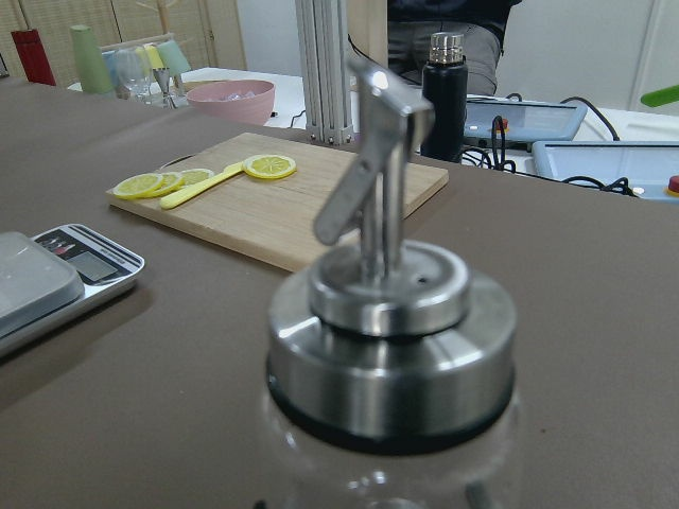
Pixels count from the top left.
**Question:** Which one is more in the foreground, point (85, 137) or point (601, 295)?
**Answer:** point (601, 295)

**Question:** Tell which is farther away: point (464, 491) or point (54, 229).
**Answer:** point (54, 229)

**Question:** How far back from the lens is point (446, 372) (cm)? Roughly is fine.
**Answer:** 17 cm

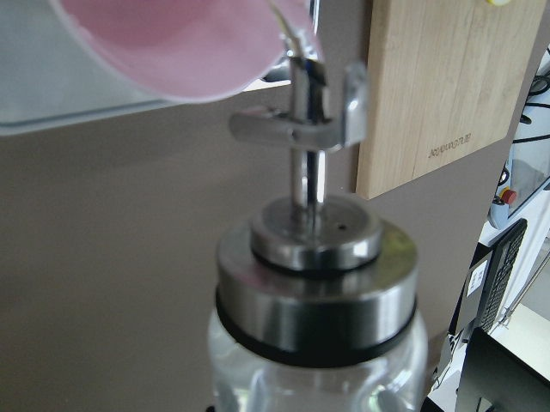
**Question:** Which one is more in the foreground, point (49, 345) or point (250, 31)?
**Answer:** point (250, 31)

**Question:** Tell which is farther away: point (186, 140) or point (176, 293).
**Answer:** point (176, 293)

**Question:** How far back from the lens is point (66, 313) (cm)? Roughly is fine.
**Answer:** 26 cm

